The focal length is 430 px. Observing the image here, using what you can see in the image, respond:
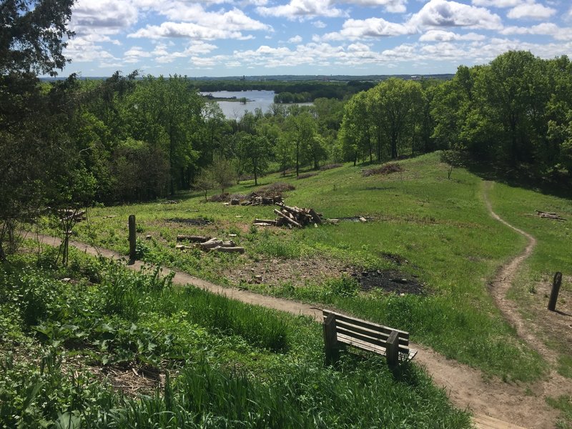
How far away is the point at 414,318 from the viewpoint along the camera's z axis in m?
11.5

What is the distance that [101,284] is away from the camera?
10375mm

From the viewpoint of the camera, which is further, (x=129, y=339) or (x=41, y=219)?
(x=41, y=219)

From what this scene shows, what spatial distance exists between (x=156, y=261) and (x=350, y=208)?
55.6ft

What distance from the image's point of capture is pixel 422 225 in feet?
83.9

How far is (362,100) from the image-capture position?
62344mm

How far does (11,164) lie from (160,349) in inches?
269

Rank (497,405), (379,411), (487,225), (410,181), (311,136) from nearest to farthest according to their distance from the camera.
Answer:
(379,411)
(497,405)
(487,225)
(410,181)
(311,136)

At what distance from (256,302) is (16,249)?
7299 mm

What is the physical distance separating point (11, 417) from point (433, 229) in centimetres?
2336

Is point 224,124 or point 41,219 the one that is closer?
point 41,219

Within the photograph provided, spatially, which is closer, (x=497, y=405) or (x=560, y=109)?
(x=497, y=405)

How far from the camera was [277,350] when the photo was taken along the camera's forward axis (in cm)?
845

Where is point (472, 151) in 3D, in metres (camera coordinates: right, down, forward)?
(23.10, -7.76, 53.28)

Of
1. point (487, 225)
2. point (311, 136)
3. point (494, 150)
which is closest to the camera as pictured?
point (487, 225)

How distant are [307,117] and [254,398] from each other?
6503cm

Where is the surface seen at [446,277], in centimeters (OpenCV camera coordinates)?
(626, 244, 1675)

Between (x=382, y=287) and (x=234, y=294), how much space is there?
5.23 metres

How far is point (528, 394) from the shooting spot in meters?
9.08

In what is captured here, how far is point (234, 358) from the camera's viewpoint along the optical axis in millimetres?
7453

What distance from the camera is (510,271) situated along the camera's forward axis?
1889 cm

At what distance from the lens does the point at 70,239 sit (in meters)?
16.9

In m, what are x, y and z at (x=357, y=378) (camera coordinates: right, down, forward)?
(1.20, 2.76, 7.23)
